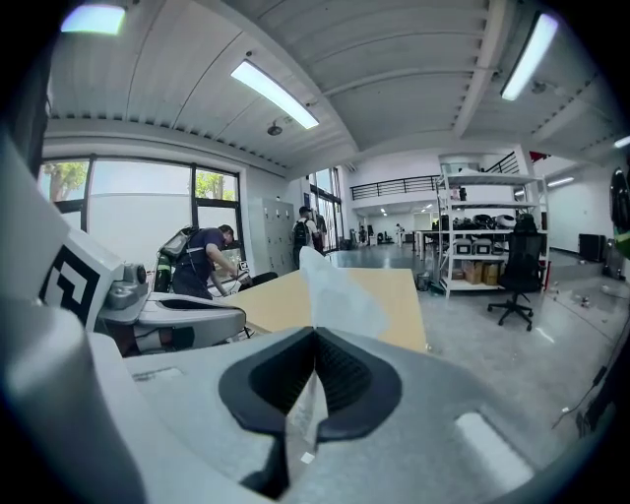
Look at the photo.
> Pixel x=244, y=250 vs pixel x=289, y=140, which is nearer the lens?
Pixel x=289, y=140
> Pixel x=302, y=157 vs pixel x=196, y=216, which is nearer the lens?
Pixel x=196, y=216
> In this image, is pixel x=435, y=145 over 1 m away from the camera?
Yes
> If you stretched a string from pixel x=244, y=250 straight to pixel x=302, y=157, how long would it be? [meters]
2.30 m
